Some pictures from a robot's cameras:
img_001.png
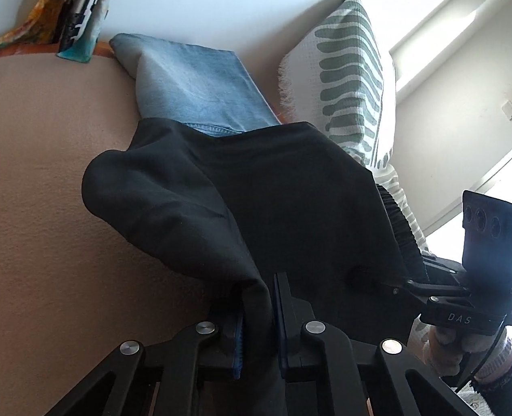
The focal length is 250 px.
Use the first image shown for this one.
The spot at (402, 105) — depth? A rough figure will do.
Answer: Looks like 118 centimeters.
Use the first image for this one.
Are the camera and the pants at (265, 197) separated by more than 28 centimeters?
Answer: no
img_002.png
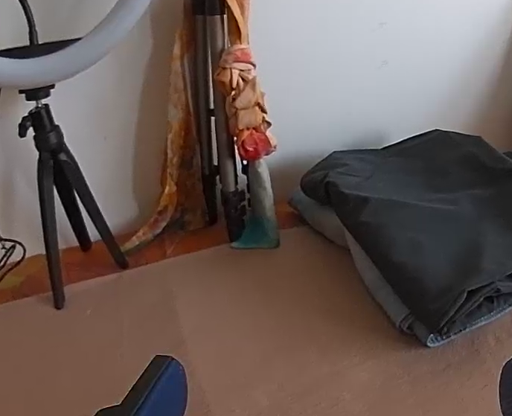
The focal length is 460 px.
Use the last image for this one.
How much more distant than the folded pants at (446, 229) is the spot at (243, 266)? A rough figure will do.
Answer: Something like 9 centimeters.
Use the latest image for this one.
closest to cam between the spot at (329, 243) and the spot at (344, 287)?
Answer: The spot at (344, 287) is closest.
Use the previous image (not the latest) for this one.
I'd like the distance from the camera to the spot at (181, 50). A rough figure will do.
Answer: Its depth is about 36 centimeters.
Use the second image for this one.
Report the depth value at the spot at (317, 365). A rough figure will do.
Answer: Around 38 centimeters.
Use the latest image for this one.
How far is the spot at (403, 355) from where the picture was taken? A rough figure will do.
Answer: The depth is 38 centimeters.
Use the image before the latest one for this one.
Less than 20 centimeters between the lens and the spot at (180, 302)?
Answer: yes
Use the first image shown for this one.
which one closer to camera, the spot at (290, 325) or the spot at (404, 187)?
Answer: Should be the spot at (290, 325).
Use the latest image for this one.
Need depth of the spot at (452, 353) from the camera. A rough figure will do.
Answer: It's roughly 37 centimeters from the lens.
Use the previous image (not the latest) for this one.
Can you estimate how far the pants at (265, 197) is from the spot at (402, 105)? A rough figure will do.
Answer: Straight line: 145 centimeters.
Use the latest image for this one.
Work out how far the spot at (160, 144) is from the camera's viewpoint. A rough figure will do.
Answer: Estimated at 57 centimeters.
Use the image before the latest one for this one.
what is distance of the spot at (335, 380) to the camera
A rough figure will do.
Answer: Roughly 5 centimeters.
